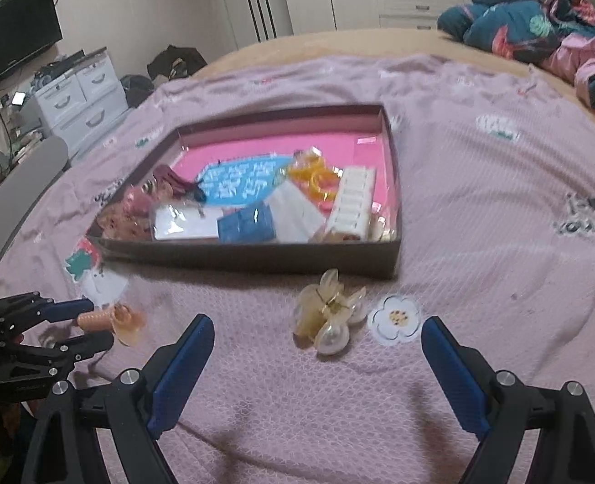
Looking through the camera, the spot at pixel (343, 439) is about 4.6 inches away.
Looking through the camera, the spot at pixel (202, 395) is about 5.8 inches away.
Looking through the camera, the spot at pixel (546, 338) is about 4.5 inches away.
